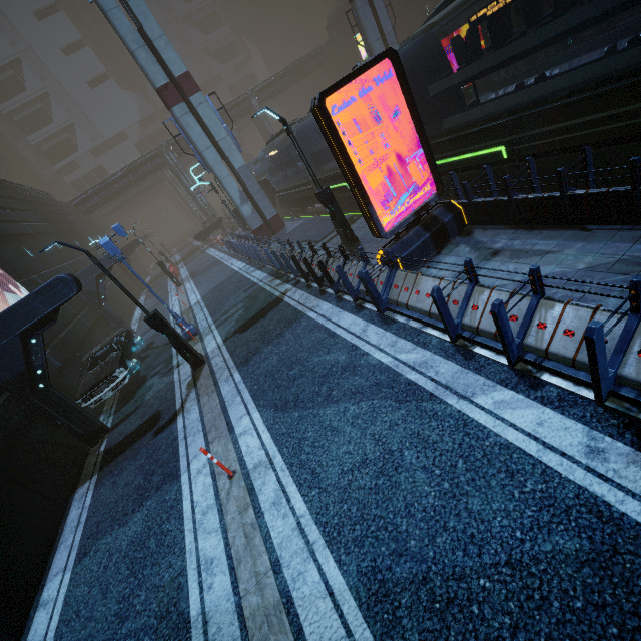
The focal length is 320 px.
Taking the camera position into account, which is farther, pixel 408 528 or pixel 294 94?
pixel 294 94

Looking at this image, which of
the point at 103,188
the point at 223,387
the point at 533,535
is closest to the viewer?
the point at 533,535

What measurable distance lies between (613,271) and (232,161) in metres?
20.3

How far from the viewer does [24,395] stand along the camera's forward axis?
9.95 m

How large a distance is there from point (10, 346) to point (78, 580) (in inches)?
271

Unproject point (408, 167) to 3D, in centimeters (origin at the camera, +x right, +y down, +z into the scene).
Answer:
(317, -553, 1160)

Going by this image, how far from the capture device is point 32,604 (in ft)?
22.0

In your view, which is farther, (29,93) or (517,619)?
(29,93)

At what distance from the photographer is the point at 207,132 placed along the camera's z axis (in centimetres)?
1906

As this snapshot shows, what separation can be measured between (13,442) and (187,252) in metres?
39.4

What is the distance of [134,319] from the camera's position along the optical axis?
2606 cm

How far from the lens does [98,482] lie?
9.14 m

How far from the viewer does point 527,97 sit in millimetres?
7379

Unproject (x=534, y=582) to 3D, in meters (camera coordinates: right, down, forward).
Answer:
(2.14, 2.62, 3.20)

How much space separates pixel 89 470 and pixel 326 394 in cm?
848

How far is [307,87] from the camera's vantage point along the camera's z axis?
5319 cm

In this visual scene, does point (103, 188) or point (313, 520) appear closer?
point (313, 520)

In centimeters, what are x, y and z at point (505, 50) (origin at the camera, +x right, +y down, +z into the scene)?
(412, -602, 715)

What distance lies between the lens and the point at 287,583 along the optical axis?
443 centimetres

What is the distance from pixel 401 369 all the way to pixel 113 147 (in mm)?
90619

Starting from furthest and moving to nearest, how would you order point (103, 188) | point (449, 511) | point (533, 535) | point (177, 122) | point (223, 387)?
point (103, 188) > point (177, 122) > point (223, 387) > point (449, 511) > point (533, 535)

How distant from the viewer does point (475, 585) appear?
3.41 m

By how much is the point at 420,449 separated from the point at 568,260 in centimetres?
480
